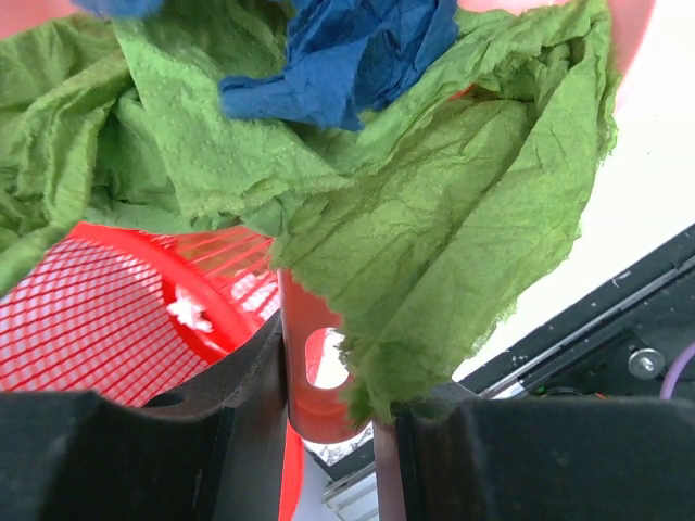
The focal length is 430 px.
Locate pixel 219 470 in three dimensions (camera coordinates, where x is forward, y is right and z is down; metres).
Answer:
(0.061, -0.019, 0.029)

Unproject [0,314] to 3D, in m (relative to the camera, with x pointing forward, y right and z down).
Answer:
(0.314, -0.261, 0.036)

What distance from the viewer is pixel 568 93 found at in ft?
0.282

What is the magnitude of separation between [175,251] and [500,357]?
33.1 cm

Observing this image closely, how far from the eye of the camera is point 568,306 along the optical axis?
1.279 ft

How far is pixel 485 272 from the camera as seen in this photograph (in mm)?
77

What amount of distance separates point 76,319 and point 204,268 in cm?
22.9

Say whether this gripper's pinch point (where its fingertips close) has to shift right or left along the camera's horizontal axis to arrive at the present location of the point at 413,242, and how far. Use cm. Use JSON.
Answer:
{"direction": "right", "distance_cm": 1.9}

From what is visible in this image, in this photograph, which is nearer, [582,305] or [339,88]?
[339,88]

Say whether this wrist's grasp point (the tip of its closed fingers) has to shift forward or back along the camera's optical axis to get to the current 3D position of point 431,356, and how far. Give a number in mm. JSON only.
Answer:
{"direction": "back", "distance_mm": 70}

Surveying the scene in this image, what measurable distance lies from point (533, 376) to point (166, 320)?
0.378m

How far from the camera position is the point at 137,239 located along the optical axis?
198 mm

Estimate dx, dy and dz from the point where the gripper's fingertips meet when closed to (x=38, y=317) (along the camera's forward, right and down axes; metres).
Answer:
(0.189, -0.244, 0.023)

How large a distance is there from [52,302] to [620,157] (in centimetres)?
48.4

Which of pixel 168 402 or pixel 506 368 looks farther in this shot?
pixel 506 368

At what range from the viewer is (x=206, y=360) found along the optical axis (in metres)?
0.450

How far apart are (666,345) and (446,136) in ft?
1.330

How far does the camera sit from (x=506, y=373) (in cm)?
43.7

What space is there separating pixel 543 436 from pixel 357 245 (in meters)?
0.063

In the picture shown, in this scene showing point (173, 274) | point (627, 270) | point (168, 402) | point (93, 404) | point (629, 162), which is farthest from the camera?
point (627, 270)

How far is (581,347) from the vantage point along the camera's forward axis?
399 mm

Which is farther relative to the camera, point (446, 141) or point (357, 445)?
point (357, 445)

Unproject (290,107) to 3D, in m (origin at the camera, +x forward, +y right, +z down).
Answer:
(0.079, -0.011, -0.029)

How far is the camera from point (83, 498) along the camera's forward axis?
0.036 meters

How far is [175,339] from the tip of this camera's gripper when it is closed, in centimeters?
34.6

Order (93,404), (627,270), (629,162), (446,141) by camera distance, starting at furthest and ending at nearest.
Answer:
(627,270) > (629,162) > (446,141) > (93,404)

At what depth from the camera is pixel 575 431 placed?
0.032 m
